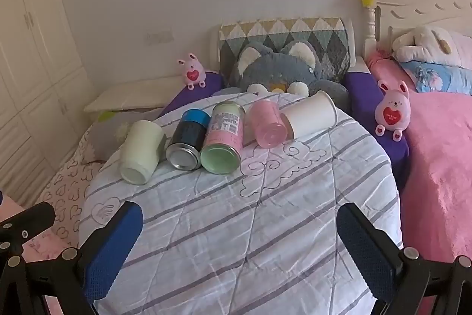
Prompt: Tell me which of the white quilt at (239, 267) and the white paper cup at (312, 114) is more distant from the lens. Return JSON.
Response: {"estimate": "white paper cup"}

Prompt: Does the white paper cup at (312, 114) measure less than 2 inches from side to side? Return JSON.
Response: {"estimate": false}

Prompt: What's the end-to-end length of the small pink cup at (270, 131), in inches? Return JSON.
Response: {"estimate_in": 3.5}

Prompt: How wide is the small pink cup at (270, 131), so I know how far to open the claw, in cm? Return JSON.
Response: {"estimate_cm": 5.3}

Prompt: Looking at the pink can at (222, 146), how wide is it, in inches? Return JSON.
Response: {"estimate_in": 2.3}

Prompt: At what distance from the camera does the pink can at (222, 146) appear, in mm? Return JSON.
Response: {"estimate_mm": 356}

